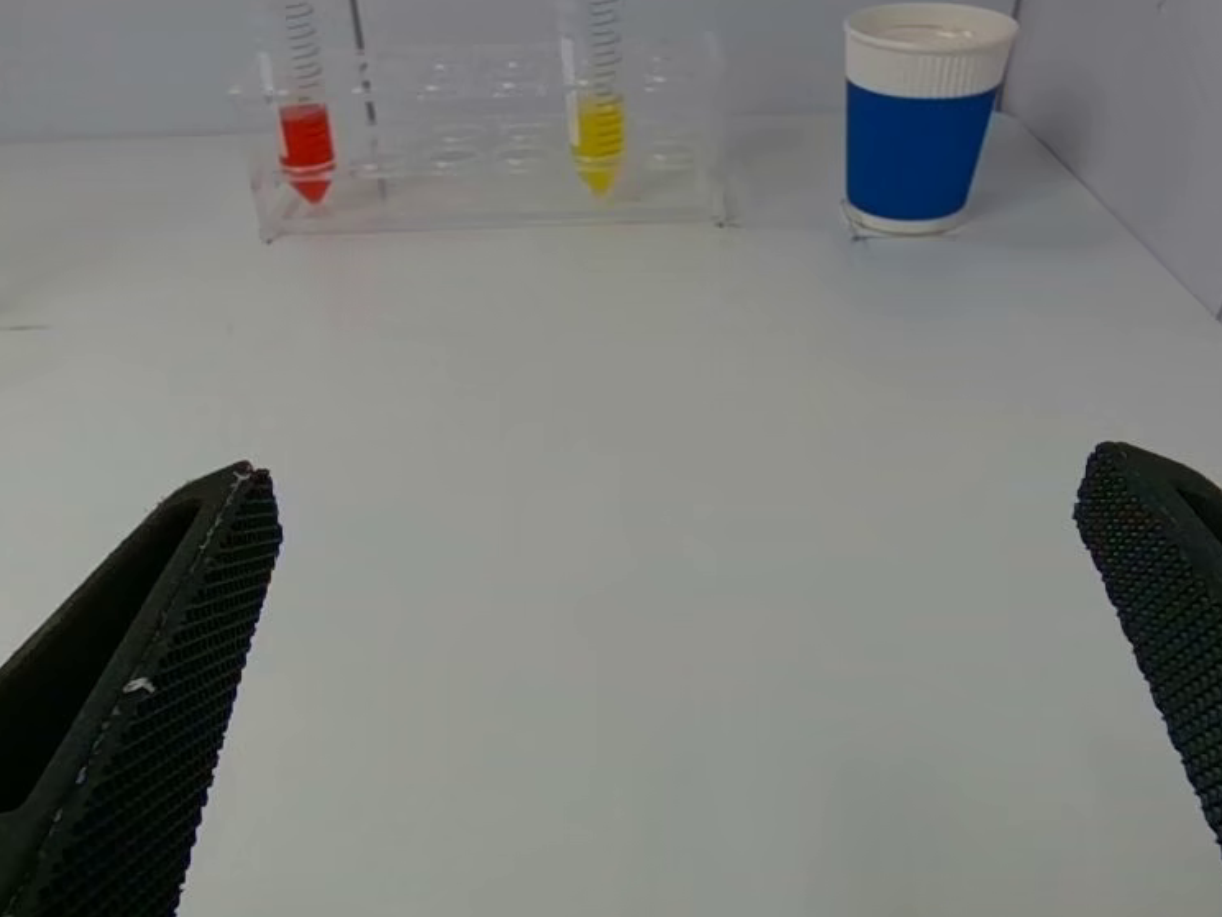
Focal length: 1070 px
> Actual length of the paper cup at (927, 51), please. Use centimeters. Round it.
11 cm
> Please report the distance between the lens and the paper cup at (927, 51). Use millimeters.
457 mm
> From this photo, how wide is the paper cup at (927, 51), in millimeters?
63 mm
